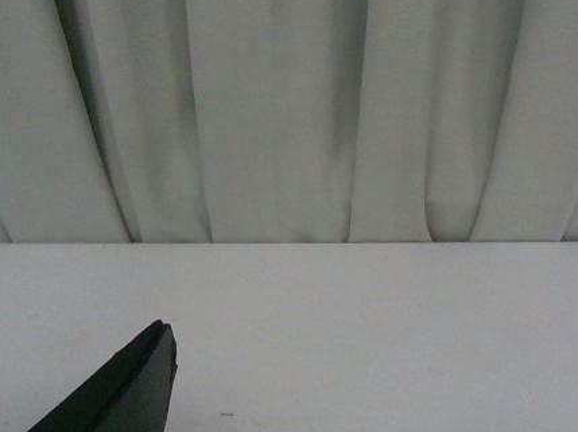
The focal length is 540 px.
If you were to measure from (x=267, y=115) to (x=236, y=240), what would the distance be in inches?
6.42

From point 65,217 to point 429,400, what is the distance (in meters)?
0.40

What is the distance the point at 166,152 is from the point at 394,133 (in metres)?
0.22

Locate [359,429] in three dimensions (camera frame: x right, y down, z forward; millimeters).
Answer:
(50, 151, 379)

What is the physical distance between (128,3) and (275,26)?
0.398 feet

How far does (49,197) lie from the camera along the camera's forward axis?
556 mm

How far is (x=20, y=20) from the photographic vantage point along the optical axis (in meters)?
0.44

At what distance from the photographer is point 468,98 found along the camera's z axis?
0.45 m

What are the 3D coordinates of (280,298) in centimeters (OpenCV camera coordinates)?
(-0.7, 7.6, 50.4)

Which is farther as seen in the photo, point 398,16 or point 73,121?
point 73,121

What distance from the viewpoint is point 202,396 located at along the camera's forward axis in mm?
413

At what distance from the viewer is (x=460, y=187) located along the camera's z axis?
1.670 ft

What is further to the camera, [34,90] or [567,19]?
[34,90]

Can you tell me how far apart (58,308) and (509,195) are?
43.6 cm

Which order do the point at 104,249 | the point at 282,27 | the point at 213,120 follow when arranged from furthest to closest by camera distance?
the point at 104,249
the point at 213,120
the point at 282,27

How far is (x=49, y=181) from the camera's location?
0.54 metres

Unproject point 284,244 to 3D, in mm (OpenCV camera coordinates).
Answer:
(-4, 30, 575)

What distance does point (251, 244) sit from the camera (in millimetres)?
578

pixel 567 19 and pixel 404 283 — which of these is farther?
pixel 404 283

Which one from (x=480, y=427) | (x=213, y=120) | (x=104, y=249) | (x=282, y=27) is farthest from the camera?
(x=104, y=249)

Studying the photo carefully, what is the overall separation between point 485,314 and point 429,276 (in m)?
0.07

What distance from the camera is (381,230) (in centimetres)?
54.7

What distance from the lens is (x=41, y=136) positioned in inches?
20.02
